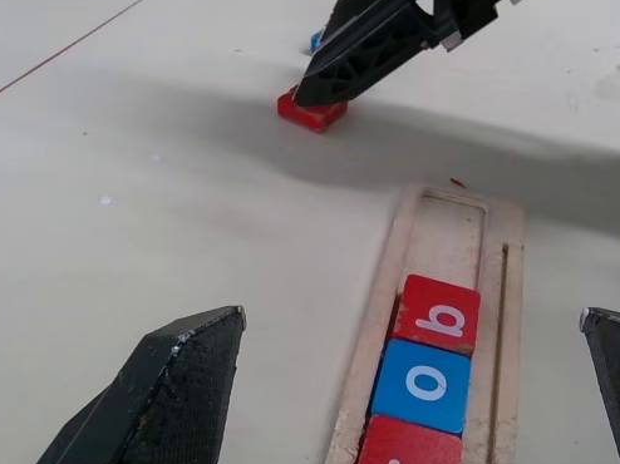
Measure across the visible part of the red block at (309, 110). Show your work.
Real span ≈ 3.5 cm
Endpoints: (277, 101), (337, 119)
Apparent span = sqrt((337 - 277)^2 + (119 - 101)^2) = 63 px
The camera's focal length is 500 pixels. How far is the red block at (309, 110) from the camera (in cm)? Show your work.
Distance from the camera = focal length * real span / apparent span = 500 * 3.5 / 63 = 27.8 cm
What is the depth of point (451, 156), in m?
0.266
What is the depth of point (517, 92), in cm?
32.2
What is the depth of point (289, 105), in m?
0.271
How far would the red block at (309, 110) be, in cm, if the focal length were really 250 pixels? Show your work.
Distance from the camera = focal length * real span / apparent span = 250 * 3.5 / 63 = 13.9 cm
